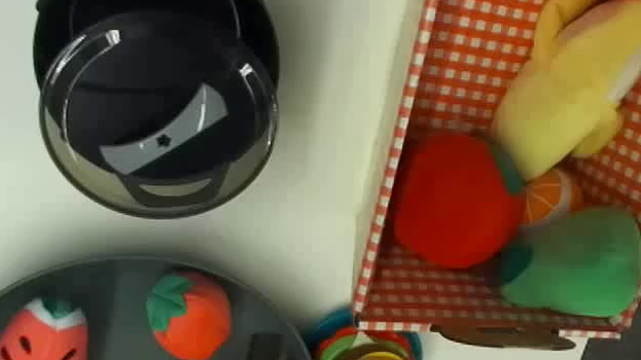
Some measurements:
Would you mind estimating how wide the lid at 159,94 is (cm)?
10.9 cm or so.
